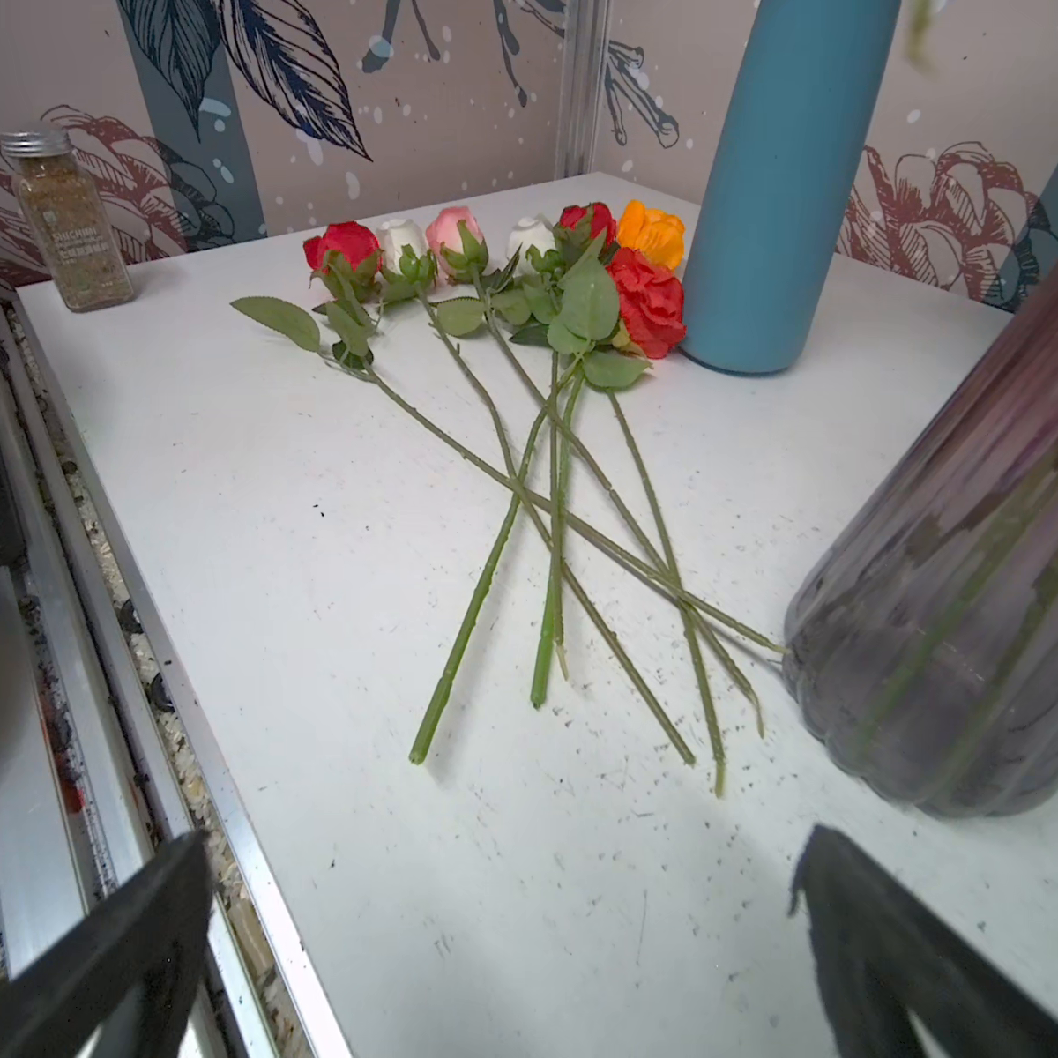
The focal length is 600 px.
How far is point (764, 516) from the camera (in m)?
0.333
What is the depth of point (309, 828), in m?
0.206
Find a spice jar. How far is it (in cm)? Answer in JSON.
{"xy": [57, 196], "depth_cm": 42.9}
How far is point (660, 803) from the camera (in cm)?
21.8
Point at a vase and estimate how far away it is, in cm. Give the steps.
Pixel: (804, 97)
Edges: (714, 159), (847, 194)
Size in pixels = √((847 − 714)² + (194 − 159)²) = 138 px
True size ≈ 8.4 cm
Distance = focal length × true size / size in pixels = 600 × 8.4 / 138 = 36.5 cm
